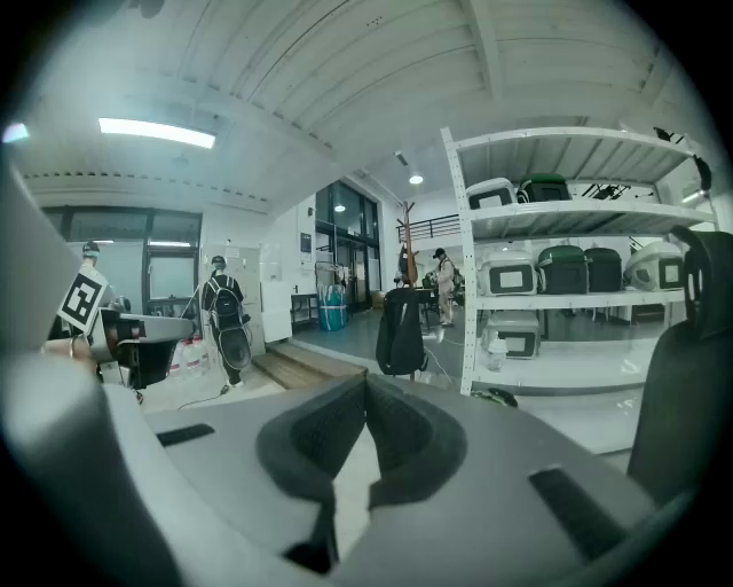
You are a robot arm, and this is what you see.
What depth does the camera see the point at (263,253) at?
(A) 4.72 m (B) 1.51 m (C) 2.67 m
(C)
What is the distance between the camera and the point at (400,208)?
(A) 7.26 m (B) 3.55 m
(A)
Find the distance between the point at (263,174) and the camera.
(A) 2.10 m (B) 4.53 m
(A)
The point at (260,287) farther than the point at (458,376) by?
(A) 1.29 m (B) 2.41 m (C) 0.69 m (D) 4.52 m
(A)
